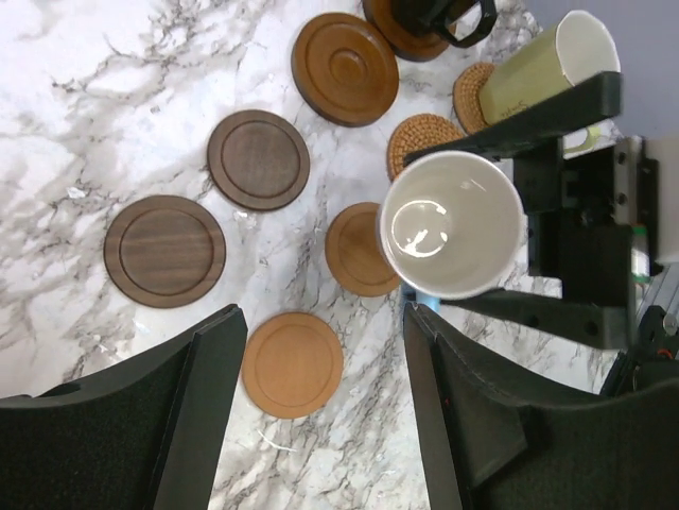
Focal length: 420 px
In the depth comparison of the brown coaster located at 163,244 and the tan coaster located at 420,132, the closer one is the brown coaster.
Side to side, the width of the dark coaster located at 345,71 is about 10.7 centimeters.
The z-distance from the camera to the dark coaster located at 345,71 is 40.0 centimeters.
